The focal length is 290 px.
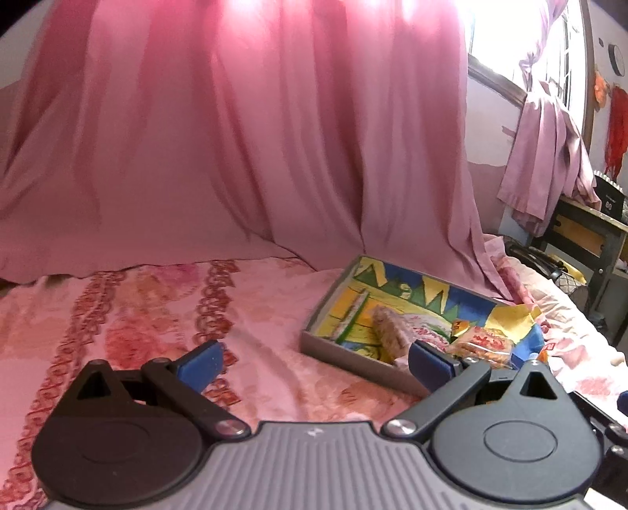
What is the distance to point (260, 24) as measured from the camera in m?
0.354

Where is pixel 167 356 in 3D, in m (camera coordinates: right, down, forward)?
(-0.161, 0.090, 0.277)

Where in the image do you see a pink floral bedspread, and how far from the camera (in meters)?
(129, 314), 0.311 meters

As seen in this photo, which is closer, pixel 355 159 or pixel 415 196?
pixel 355 159

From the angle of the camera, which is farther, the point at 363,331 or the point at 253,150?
the point at 253,150

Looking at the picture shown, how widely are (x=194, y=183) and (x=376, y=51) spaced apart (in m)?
0.452

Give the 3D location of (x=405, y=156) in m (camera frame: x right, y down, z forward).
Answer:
(0.202, -0.265, 0.608)

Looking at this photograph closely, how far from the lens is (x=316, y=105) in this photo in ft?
1.678

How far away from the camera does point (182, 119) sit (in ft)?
1.513

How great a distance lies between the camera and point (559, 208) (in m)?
0.732

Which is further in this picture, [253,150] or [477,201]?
[477,201]

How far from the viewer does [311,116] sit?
1.686ft

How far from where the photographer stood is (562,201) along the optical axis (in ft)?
2.324

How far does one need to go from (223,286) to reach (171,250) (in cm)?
13.2

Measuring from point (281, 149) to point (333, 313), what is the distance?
31.3cm

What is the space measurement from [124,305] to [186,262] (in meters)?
0.138

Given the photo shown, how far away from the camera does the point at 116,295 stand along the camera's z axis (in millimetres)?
329

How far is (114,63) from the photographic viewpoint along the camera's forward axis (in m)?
0.310
